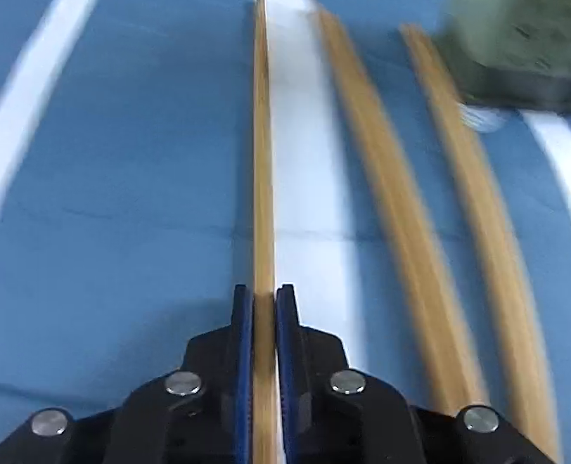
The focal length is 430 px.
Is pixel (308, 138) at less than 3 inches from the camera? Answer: no
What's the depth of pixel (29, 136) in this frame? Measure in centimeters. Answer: 16.3 centimeters
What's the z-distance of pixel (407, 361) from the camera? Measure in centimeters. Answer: 12.7 centimeters
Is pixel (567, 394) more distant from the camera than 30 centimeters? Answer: no
